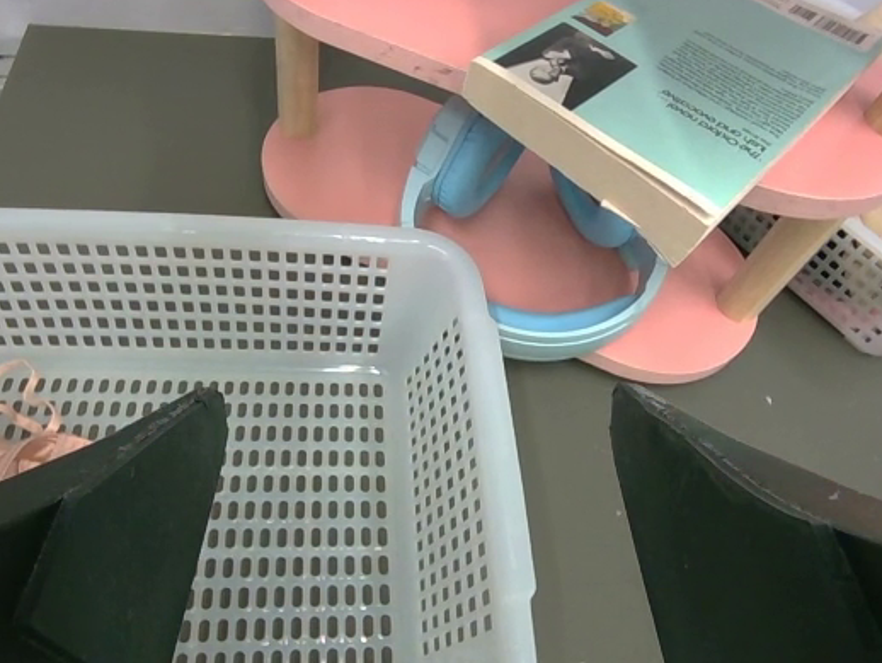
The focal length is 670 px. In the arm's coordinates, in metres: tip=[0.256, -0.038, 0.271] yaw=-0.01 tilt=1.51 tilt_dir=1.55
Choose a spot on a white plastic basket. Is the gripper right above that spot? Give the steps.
White plastic basket: pixel (361, 595)
Spot straight below the gripper: (356, 634)
Offset right in the image ≈ 0.002 m
Offset up in the image ≈ 0.020 m
Image right, in the arm's axes = (cos(yaw), sin(yaw)) = (cos(-0.01), sin(-0.01)) = (1.000, -0.010)
Image up, in the arm's axes = (-sin(yaw), cos(yaw)) = (0.010, 1.000)
Move = offset right * image right + offset up * image up = 0.002 * (1.000, -0.010) + 0.020 * (0.010, 1.000) = (0.002, 0.020) m
New position = tip + move = (0.256, -0.038) + (0.002, 0.020) = (0.258, -0.018) m
Length of the move = sqrt(0.002^2 + 0.020^2) = 0.02010 m
Lined up (within 0.02 m)? 0.02010 >= 0.02, so no
